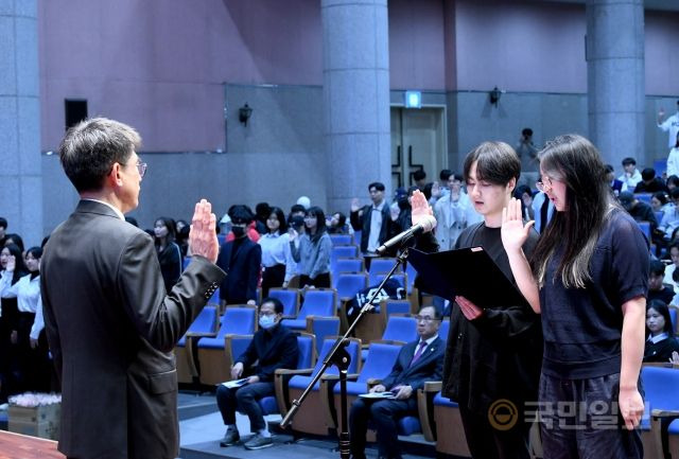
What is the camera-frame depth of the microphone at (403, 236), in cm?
411.3
